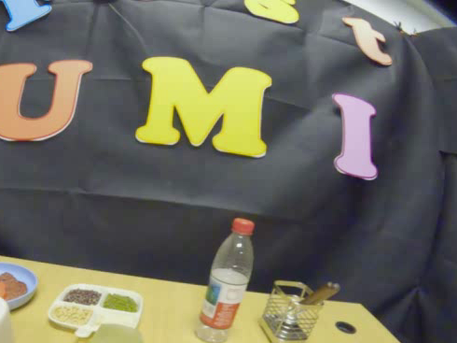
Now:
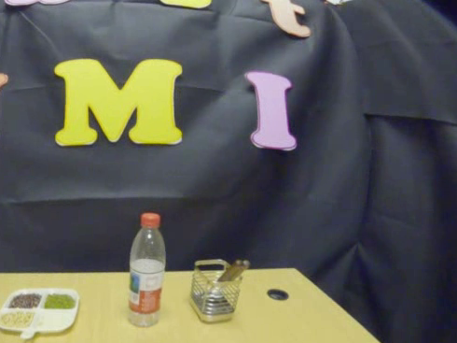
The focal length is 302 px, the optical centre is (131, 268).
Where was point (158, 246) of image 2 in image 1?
[246, 256]
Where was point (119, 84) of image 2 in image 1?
[208, 88]
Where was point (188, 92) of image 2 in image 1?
[276, 105]
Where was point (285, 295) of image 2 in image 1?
[353, 330]
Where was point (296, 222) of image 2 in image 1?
[364, 254]
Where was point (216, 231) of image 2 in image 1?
[288, 254]
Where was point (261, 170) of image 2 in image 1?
[339, 197]
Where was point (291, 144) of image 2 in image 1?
[372, 173]
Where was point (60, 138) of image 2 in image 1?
[140, 134]
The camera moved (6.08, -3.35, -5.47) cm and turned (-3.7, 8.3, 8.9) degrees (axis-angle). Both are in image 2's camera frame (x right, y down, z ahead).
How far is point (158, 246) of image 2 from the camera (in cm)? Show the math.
Match in image 1: (246, 256)
Lens distortion: too large to triangulate
Estimated depth ≈ 51.0 cm
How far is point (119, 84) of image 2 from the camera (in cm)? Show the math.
Match in image 1: (208, 88)
Lens distortion: too large to triangulate
Estimated depth ≈ 70.2 cm
